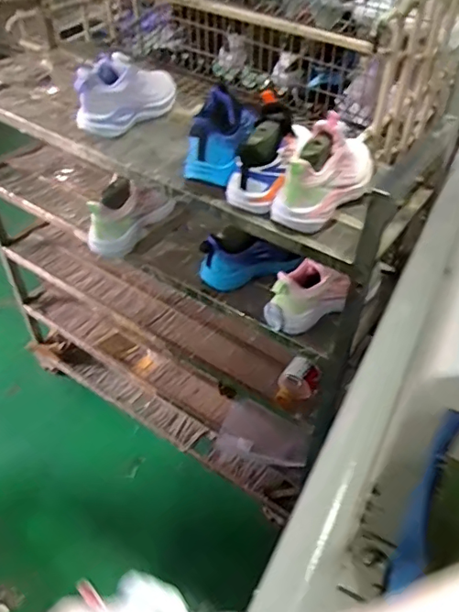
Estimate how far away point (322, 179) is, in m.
0.788
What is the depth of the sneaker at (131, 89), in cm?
100.0
